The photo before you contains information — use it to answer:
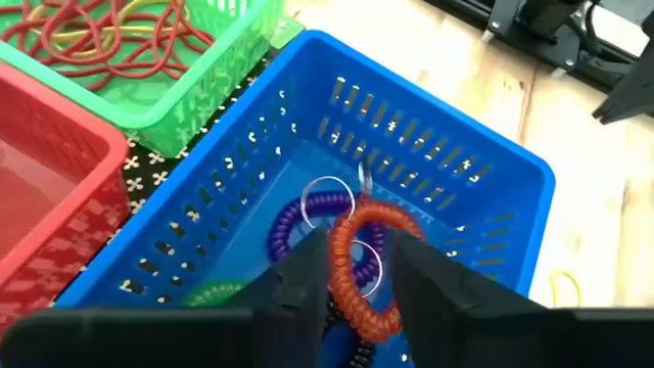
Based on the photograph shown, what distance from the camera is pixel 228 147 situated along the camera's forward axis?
0.110m

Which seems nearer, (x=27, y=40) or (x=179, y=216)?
(x=179, y=216)

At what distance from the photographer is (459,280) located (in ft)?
0.222

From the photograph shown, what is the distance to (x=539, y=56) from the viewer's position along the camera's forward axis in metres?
0.426

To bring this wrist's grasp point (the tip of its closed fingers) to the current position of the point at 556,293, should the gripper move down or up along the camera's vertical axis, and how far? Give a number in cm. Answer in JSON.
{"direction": "down", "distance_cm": 8.6}

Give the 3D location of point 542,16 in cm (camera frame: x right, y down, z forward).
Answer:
(26.6, -21.3, 40.9)

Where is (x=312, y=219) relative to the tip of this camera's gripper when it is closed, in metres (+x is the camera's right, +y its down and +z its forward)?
(-0.018, -0.004, 0.043)

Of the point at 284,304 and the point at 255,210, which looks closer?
the point at 284,304

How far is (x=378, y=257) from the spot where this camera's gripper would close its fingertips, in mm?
38

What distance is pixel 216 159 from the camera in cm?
10.8

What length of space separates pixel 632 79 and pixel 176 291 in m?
0.243

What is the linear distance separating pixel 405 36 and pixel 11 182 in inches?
16.10

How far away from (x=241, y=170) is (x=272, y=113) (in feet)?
0.080

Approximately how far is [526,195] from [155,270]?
13.6 cm

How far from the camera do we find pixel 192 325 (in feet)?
0.113

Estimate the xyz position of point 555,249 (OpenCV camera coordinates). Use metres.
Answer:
(0.234, 0.065, 0.340)

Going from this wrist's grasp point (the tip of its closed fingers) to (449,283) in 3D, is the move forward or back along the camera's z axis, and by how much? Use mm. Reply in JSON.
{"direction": "back", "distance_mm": 43}

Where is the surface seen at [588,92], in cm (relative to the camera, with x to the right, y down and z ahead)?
(35.1, -12.8, 44.4)

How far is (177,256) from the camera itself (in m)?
0.114

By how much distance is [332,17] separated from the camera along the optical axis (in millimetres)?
408

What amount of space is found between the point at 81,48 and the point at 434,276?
0.192m

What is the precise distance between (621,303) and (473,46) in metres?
0.338

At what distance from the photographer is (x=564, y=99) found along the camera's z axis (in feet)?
1.410

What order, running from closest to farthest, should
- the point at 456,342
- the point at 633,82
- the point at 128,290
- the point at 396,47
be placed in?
the point at 456,342 < the point at 128,290 < the point at 633,82 < the point at 396,47

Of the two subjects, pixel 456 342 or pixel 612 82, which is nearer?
pixel 456 342

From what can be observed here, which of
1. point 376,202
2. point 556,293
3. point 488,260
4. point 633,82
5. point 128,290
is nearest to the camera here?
point 128,290

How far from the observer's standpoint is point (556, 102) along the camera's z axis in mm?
424
